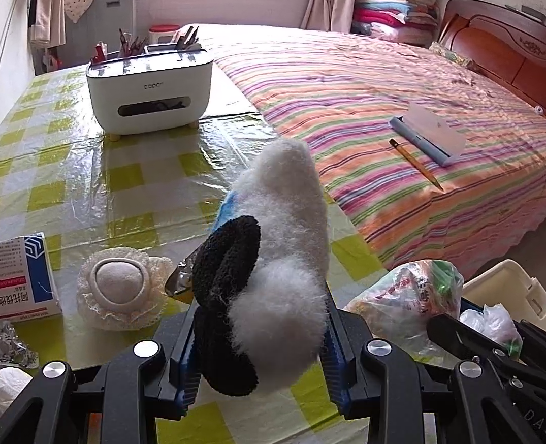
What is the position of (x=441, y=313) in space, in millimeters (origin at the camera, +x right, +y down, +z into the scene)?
(102, 56, 164)

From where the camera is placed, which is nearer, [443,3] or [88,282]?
[88,282]

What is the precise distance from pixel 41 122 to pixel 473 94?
1.532 meters

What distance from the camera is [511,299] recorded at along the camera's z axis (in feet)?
1.167

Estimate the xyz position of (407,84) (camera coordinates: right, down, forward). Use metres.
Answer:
(0.451, -0.452, 0.901)

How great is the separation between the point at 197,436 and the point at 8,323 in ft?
0.607

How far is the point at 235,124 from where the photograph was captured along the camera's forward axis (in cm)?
52.5

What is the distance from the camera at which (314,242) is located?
0.107 meters

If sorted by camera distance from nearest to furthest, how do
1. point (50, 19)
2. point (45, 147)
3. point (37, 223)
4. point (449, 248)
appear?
point (37, 223), point (45, 147), point (449, 248), point (50, 19)

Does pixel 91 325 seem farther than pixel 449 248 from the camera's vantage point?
No

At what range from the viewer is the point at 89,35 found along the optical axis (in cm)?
145.5

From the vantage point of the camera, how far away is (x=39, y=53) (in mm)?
1157

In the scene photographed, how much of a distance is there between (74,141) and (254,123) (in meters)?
0.320

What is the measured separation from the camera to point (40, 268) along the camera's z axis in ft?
0.742

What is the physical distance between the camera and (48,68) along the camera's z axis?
4.414ft

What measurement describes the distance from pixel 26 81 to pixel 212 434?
5.184 feet

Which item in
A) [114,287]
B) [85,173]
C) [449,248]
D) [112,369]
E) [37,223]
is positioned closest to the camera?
[112,369]

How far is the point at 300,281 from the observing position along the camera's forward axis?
0.088m

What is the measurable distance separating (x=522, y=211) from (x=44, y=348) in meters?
1.113

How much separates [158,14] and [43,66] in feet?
3.847

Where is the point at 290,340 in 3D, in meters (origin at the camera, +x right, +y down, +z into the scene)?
(0.005, 0.031, 0.078)

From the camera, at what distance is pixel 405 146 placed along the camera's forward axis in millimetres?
532

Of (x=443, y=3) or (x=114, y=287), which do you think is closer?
(x=114, y=287)
